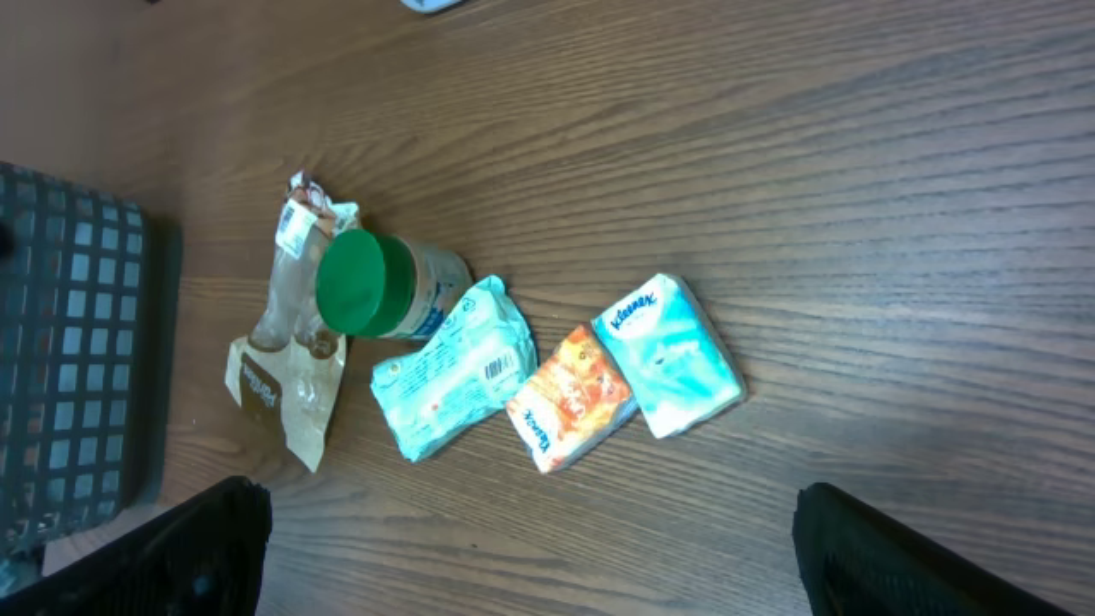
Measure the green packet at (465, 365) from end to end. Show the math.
Actual size ≈ 11.6 cm
Endpoints: (391, 426), (523, 318)
Size in pixels = sqrt((523 - 391)^2 + (426 - 318)^2) = 171 px
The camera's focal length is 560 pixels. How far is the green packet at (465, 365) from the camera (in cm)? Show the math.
Depth = focal length * actual size / size in pixels = 560 * 11.6 / 171 = 38.0 cm
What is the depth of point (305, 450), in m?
0.47
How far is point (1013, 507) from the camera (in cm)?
22.6
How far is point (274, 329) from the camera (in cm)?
47.6
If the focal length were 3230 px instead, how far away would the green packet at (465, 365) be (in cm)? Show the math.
Depth = focal length * actual size / size in pixels = 3230 * 11.6 / 171 = 219.1 cm
